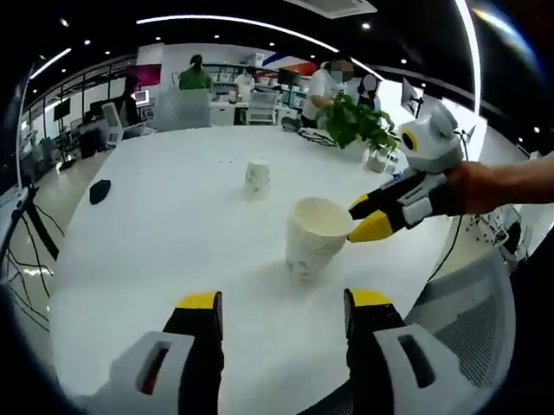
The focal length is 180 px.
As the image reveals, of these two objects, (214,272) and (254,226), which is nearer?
(214,272)

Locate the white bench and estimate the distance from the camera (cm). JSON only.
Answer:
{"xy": [130, 259], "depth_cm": 21.7}

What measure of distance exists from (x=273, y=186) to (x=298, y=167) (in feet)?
0.594

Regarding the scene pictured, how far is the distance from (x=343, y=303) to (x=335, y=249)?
0.101 meters

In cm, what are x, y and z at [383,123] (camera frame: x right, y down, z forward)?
(46.2, -37.6, 67.0)

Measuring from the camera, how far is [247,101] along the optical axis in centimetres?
316.4

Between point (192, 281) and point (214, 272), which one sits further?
point (214, 272)

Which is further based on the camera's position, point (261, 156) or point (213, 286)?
point (261, 156)

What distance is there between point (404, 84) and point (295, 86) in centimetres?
281.6

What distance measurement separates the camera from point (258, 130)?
40.46 inches

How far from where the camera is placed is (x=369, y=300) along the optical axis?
0.083 meters

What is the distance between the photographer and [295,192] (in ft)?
1.553

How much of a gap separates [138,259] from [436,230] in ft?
2.536

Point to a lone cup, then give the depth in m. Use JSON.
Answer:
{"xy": [257, 178], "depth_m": 0.384}

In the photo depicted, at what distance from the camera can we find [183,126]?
120.5 cm

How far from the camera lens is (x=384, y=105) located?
434.2 centimetres

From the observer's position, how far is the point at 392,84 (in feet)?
12.767

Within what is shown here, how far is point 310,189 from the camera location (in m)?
0.497

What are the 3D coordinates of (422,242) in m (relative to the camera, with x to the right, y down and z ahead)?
(0.377, 0.097, 0.373)
